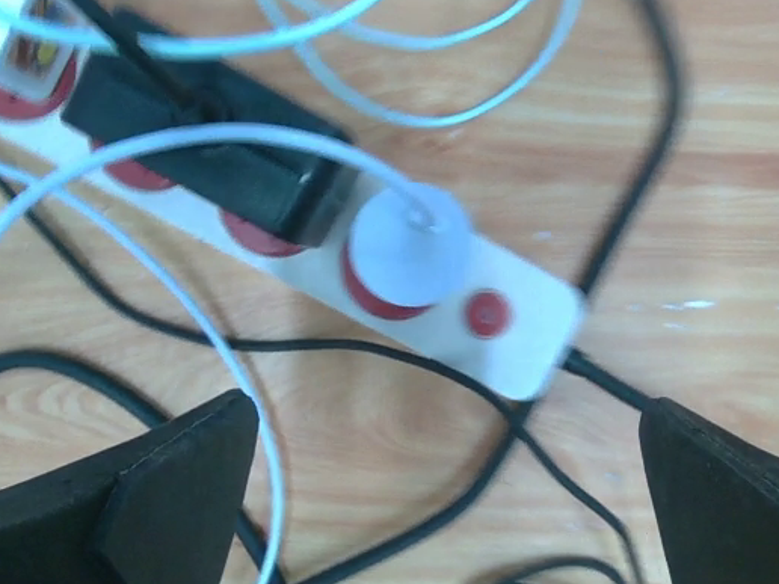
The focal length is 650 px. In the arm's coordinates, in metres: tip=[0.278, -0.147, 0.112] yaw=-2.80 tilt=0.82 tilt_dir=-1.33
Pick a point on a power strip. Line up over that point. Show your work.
Power strip: pixel (497, 331)
Going straight down, the gripper lands at: (429, 361)
Error right in the image ≈ 0.024 m
Error up in the image ≈ 0.011 m
Image right, in the arm's axes = (cos(yaw), sin(yaw)) = (cos(-2.80), sin(-2.80)) = (-0.942, -0.335)
Image up, in the arm's axes = (-sin(yaw), cos(yaw)) = (0.335, -0.942)
Move = error right · image right + error up · image up = 0.024 · (-0.942, -0.335) + 0.011 · (0.335, -0.942) = (-0.019, -0.018) m
New position = tip + move = (0.278, -0.147) + (-0.019, -0.018) = (0.259, -0.165) m
Length of the move = √((-0.019)² + (-0.018)²) = 0.026 m
Lined up before moving (within 0.02 m)? 0.026 ≥ 0.02, so no
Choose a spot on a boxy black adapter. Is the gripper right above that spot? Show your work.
Boxy black adapter: pixel (284, 187)
Going straight down, the gripper lands at: (429, 361)
Error right in the image ≈ -0.043 m
Error up in the image ≈ 0.052 m
Image right, in the arm's axes = (cos(yaw), sin(yaw)) = (cos(-2.80), sin(-2.80)) = (-0.942, -0.335)
Image up, in the arm's axes = (-sin(yaw), cos(yaw)) = (0.335, -0.942)
Move = error right · image right + error up · image up = -0.043 · (-0.942, -0.335) + 0.052 · (0.335, -0.942) = (0.058, -0.035) m
New position = tip + move = (0.278, -0.147) + (0.058, -0.035) = (0.336, -0.182) m
Length of the move = √(0.058² + (-0.035)²) = 0.068 m
Lined up (within 0.02 m)? 0.068 ≥ 0.02, so no
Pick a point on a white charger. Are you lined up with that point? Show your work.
White charger: pixel (12, 59)
Going straight down, the gripper lands at: (429, 361)
Error right in the image ≈ -0.117 m
Error up in the image ≈ 0.086 m
Image right, in the arm's axes = (cos(yaw), sin(yaw)) = (cos(-2.80), sin(-2.80)) = (-0.942, -0.335)
Image up, in the arm's axes = (-sin(yaw), cos(yaw)) = (0.335, -0.942)
Move = error right · image right + error up · image up = -0.117 · (-0.942, -0.335) + 0.086 · (0.335, -0.942) = (0.139, -0.042) m
New position = tip + move = (0.278, -0.147) + (0.139, -0.042) = (0.417, -0.189) m
Length of the move = √(0.139² + (-0.042)²) = 0.145 m
Lined up (within 0.02 m)? 0.145 ≥ 0.02, so no
